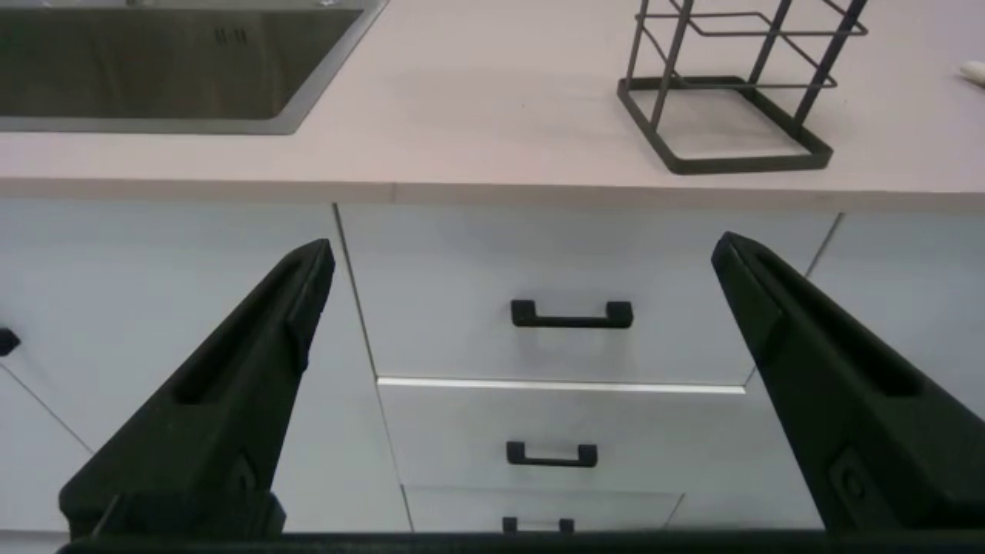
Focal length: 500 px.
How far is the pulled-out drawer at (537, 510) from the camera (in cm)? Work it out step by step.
Physical size ≈ 36.2 cm
Edges: (410, 510), (673, 510)
Size in pixels = 673 - 410 = 263 px
Distance from the camera = focal length * physical size / size in pixels = 500 * 36.2 / 263 = 68.8 cm
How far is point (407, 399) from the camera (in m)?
0.52
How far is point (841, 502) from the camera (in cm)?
8.3
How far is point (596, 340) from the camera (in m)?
0.45
